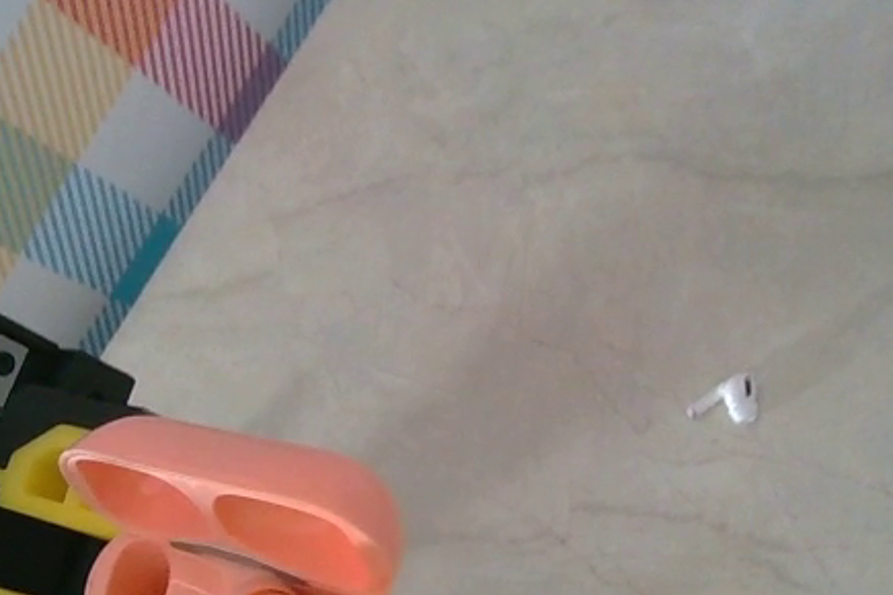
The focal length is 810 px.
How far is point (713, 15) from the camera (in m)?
0.45
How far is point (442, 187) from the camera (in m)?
0.52
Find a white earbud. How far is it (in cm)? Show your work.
Pixel: (738, 390)
Opposite edges: (699, 399), (756, 399)
Size in pixels = 756 − 699 = 57 px
Actual size ≈ 2.7 cm
Depth = focal length × actual size ÷ size in pixels = 810 × 2.7 ÷ 57 = 38.4 cm
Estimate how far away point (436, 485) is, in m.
0.46
